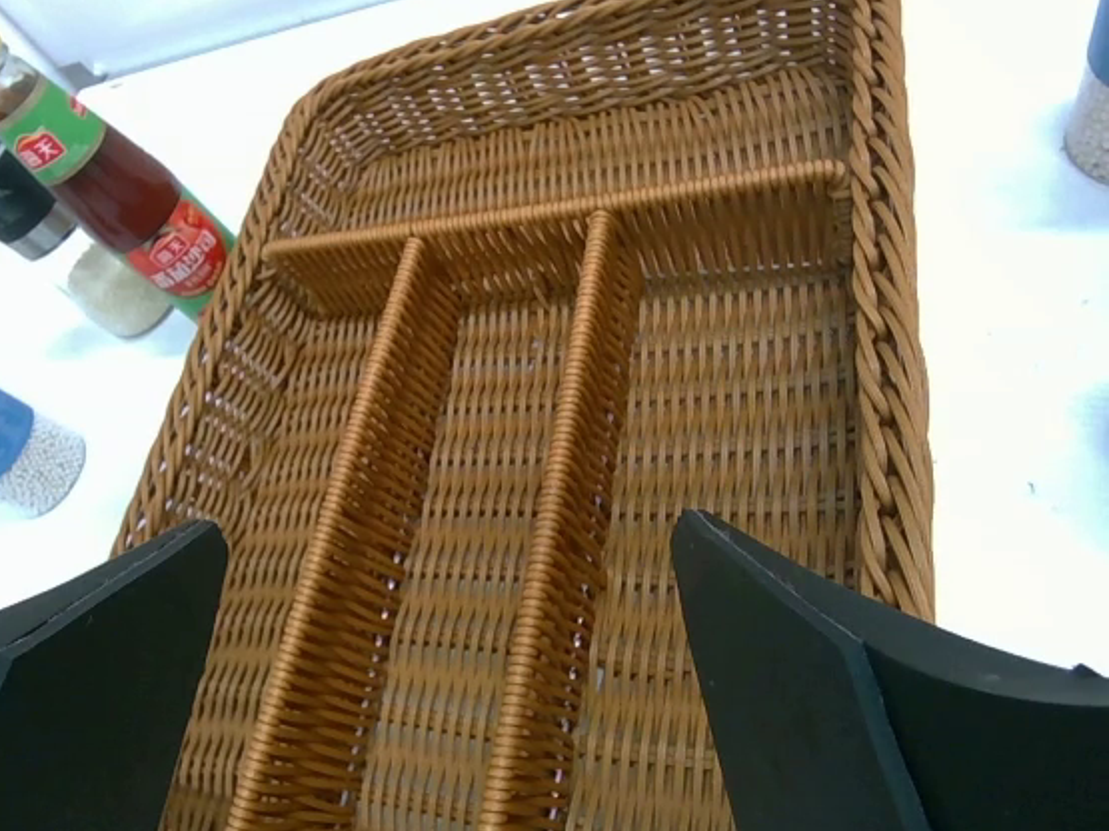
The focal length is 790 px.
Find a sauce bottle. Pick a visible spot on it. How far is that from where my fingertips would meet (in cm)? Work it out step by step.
Where the fingertips would meet: at (446, 532), depth ~ 14.9 cm
Sauce bottle: at (124, 198), depth ~ 37.4 cm
Forward = object depth - fingertip depth = 37.4 - 14.9 = 22.5 cm
Right of the fingertips ~ -16.2 cm
Down from the fingertips ~ -13.0 cm
Distance = sqrt(forward**2 + right**2 + down**2) = sqrt(22.5**2 + (-16.2)**2 + (-13.0)**2) = 30.6 cm
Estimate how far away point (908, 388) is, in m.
0.215
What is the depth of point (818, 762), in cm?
8.7
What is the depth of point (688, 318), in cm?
32.1
